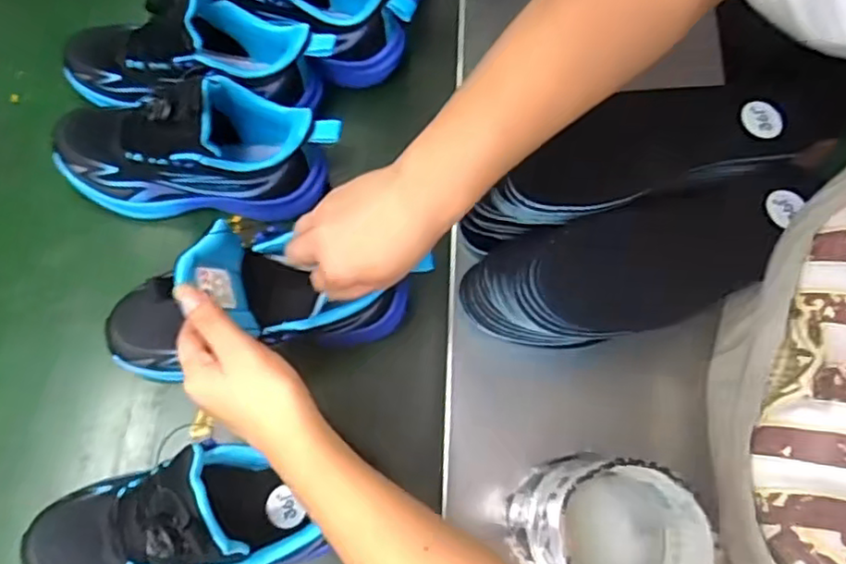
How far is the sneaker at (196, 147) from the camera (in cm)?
50.8
